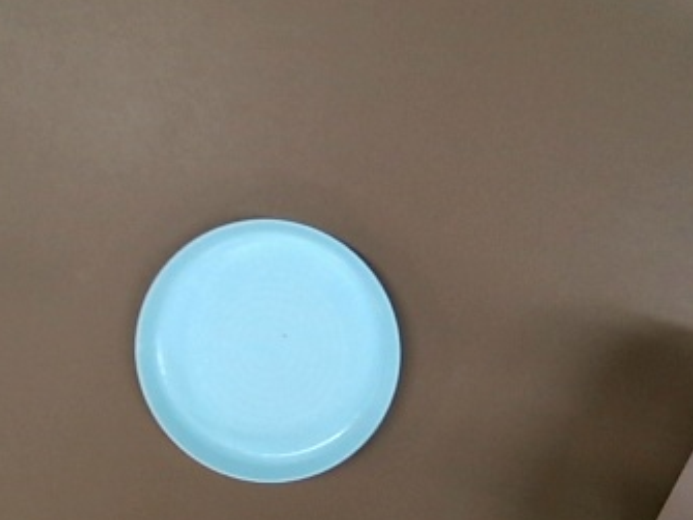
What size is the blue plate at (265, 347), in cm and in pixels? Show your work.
True size ≈ 18.7 cm
Opposite edges: (174, 256), (363, 445)
Size in the image = √((363 - 174)² + (445 - 256)²) = 267 px
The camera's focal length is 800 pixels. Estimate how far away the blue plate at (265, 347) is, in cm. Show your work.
Distance = focal length · true size / size in the image = 800 · 18.7 / 267 = 56.0 cm
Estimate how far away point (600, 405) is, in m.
0.561
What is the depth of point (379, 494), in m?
0.581
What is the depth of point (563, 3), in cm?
53.8
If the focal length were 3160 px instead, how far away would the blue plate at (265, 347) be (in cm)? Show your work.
Distance = focal length · true size / size in the image = 3160 · 18.7 / 267 = 221.3 cm
